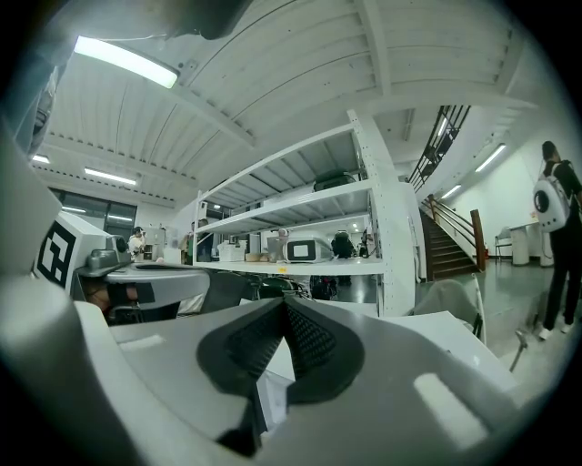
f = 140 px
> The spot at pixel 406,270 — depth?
78.4 cm
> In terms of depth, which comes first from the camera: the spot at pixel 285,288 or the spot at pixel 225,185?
The spot at pixel 285,288
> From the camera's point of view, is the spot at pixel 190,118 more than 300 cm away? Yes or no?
No
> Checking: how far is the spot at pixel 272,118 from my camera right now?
154.8 cm
